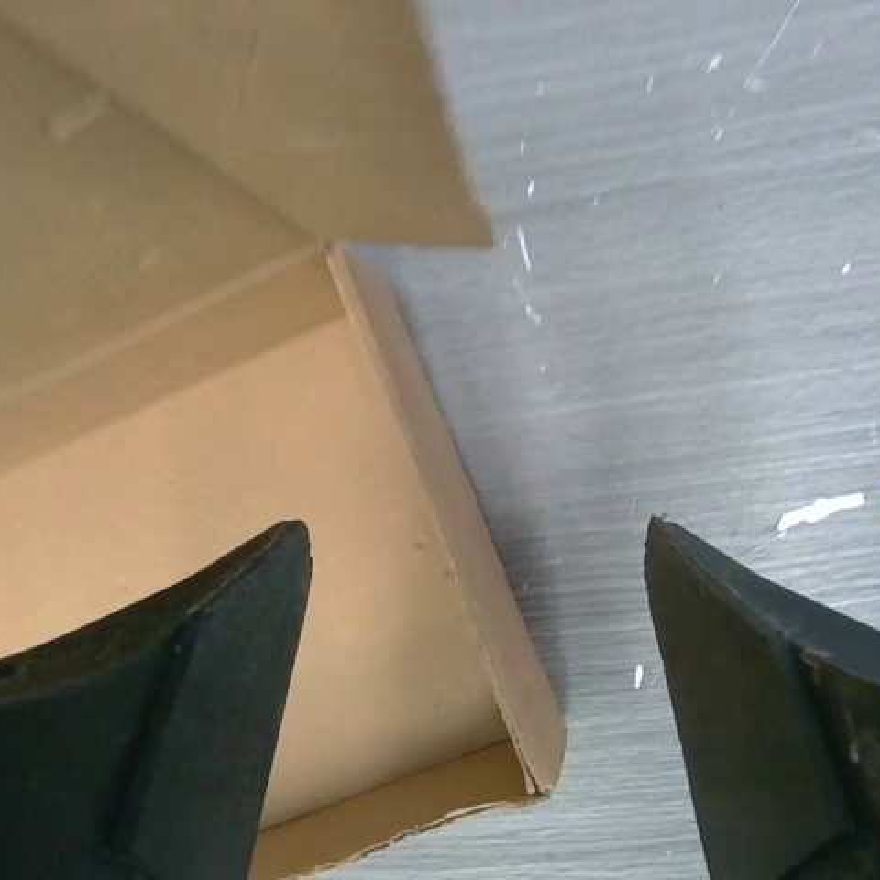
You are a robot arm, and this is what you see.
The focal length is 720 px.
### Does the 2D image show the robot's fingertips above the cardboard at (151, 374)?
no

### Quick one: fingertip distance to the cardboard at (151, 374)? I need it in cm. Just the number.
19.2

